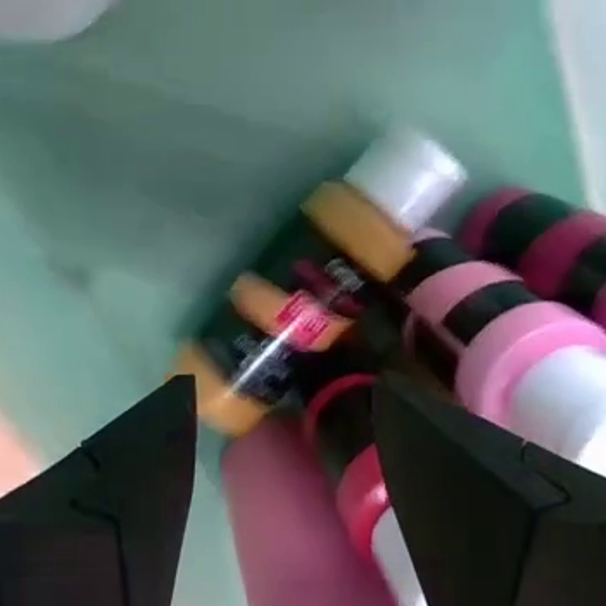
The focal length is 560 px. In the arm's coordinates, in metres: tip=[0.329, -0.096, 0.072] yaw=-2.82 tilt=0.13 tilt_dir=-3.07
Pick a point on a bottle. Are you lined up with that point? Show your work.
Bottle: pixel (294, 303)
Going straight down, the gripper lands at: (260, 304)
Error right in the image ≈ 0.009 m
Error up in the image ≈ 0.001 m
Image right, in the arm's axes = (cos(yaw), sin(yaw)) = (cos(-2.82), sin(-2.82)) = (-0.949, -0.316)
Image up, in the arm's axes = (-sin(yaw), cos(yaw)) = (0.316, -0.949)
Move = error right × image right + error up × image up = 0.009 × (-0.949, -0.316) + 0.001 × (0.316, -0.949) = (-0.008, -0.004) m
Goal = tip + move = (0.329, -0.096) + (-0.008, -0.004) = (0.321, -0.100) m
Length of the move = √((-0.008)² + (-0.004)²) = 0.009 m
Lined up (within 0.02 m)? 0.009 < 0.02, so yes
